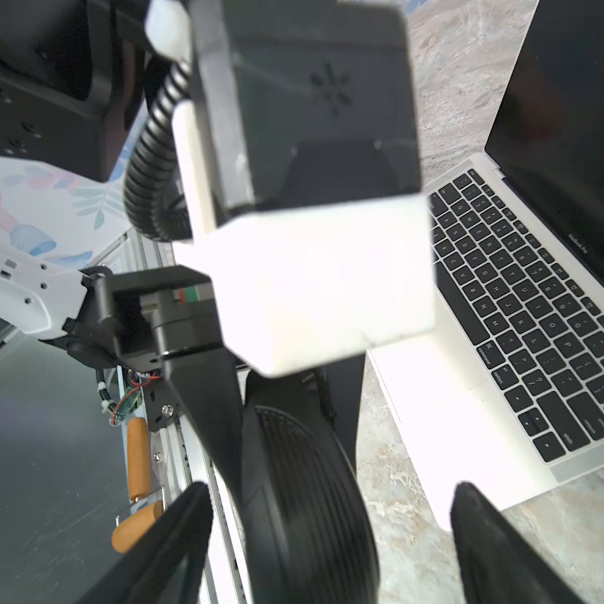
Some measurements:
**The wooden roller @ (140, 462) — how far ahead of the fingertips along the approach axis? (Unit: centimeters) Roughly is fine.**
The wooden roller @ (140, 462): 22 centimeters.

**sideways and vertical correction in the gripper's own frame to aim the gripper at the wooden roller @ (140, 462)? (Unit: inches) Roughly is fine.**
To line the gripper up with the wooden roller @ (140, 462) in its own frame, it should move 9 inches to the left and 10 inches down.

